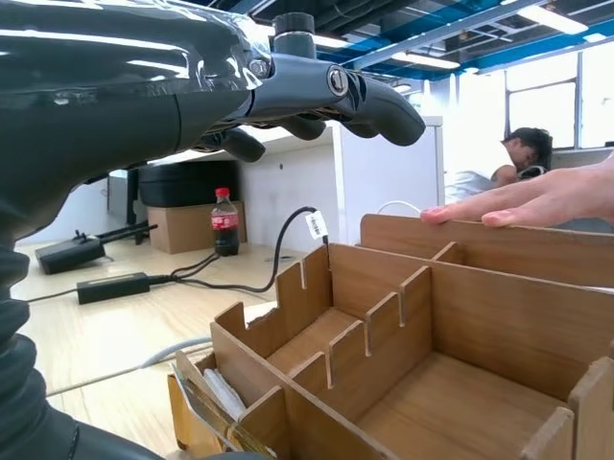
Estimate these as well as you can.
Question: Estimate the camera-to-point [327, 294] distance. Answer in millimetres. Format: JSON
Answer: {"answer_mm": 292}

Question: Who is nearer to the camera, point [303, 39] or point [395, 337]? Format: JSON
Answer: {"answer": "point [395, 337]"}

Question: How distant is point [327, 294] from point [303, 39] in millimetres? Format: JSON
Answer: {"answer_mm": 462}

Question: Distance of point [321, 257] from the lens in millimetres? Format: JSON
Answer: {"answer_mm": 287}

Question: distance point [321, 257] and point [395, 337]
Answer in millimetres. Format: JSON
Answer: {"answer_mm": 98}

